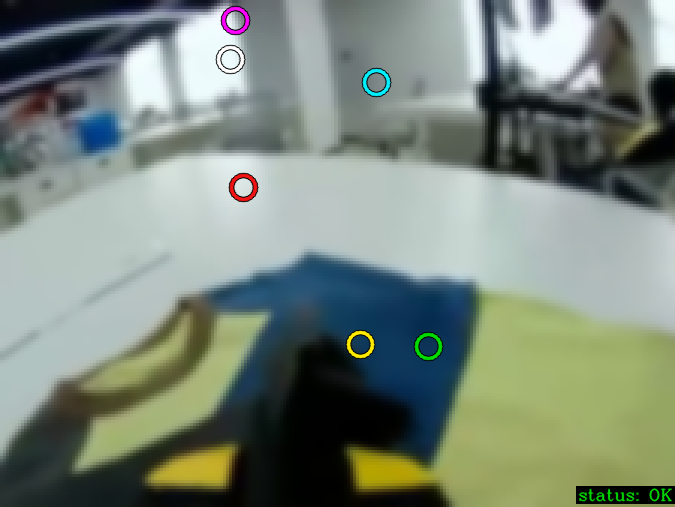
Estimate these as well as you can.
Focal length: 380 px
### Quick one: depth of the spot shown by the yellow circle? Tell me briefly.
Maybe 8.9 inches.

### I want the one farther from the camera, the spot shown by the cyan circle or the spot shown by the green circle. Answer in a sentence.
I think the spot shown by the cyan circle.

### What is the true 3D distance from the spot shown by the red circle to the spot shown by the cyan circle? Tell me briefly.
roughly 192.6 inches

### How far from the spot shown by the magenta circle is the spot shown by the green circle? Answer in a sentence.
It's about 231.5 inches.

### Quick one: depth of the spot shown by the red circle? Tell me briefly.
Looks like 23.4 inches.

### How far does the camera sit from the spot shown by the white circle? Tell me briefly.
About 197.5 inches.

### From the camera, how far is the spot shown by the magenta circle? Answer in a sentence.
It's about 183.8 inches away.

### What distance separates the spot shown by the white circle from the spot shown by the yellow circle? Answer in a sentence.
I'd say 231.6 inches.

